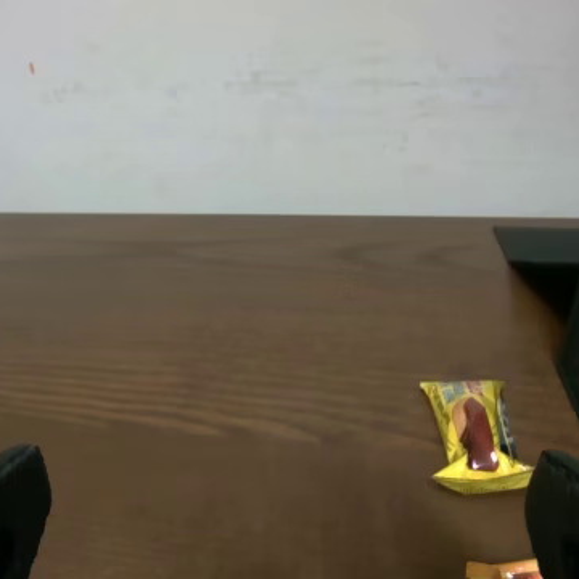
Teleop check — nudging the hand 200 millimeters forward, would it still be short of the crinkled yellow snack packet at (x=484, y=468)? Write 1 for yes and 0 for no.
0
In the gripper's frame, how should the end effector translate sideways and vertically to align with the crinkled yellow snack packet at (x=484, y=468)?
Right 10.5 centimeters, then down 13.1 centimeters.
